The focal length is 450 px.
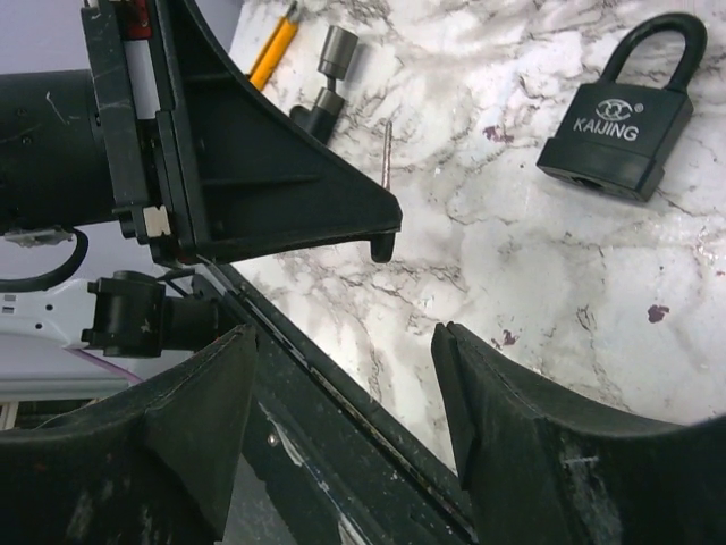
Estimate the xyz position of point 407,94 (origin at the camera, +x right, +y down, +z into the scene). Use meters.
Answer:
(0.033, -0.146, 0.359)

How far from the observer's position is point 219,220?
0.160 m

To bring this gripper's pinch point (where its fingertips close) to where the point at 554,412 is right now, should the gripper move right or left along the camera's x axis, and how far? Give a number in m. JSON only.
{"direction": "right", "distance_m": 0.037}

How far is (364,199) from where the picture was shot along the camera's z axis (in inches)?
7.11

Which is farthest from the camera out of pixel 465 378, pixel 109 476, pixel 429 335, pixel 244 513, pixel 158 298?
pixel 158 298

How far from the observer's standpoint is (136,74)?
0.153 metres

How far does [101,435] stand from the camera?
0.063m

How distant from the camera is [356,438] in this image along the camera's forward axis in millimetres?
352

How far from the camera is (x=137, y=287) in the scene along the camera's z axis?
0.462 metres

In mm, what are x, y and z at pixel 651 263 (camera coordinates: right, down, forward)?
(139, -6, 215)

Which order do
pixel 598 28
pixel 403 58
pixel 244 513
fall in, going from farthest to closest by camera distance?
pixel 244 513 → pixel 403 58 → pixel 598 28

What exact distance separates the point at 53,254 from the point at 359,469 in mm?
606

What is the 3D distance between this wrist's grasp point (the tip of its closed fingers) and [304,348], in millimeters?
279

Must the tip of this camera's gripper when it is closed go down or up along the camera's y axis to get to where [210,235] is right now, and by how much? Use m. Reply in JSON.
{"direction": "up", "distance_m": 0.033}

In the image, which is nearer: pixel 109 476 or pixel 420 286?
pixel 109 476

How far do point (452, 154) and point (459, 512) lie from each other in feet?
0.783

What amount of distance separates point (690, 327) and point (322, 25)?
0.443m

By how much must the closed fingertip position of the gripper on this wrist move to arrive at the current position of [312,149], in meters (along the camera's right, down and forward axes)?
(-0.015, -0.069, 0.024)

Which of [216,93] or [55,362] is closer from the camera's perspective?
[216,93]

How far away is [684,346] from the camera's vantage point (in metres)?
0.201

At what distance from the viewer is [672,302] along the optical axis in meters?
0.206

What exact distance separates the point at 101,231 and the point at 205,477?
0.728 meters

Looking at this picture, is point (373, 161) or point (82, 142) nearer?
point (82, 142)

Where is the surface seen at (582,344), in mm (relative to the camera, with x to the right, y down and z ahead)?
(114, 36, 234)

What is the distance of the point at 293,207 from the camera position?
17.1cm

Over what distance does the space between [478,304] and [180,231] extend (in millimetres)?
194

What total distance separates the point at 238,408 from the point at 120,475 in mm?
59
